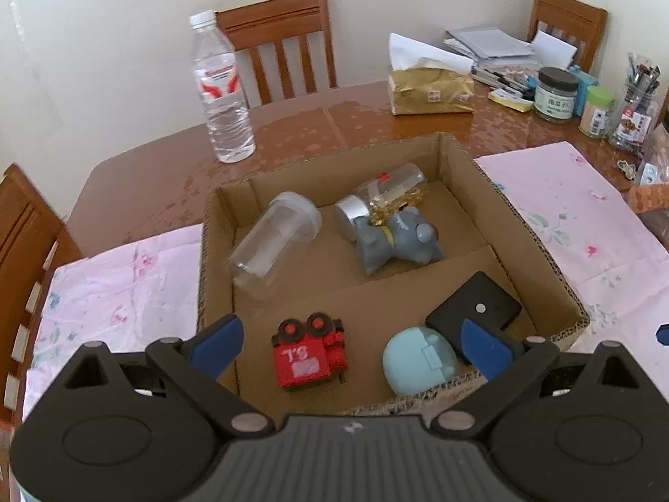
(1) Does a band rising from the image's bottom edge touch the grey figurine at (415, 239) before it touches the red toy at (308, 351)?
Solution: No
(2) Setting something down next to the grey figurine at (415, 239) but not between the grey figurine at (415, 239) and the red toy at (308, 351), which side of the grey figurine at (415, 239) should it go, right or left?
Solution: Right
(3) To make the red toy at (308, 351)'s bounding box enclose the grey figurine at (415, 239) as well, do you extend it on the left or right side?
Solution: Right
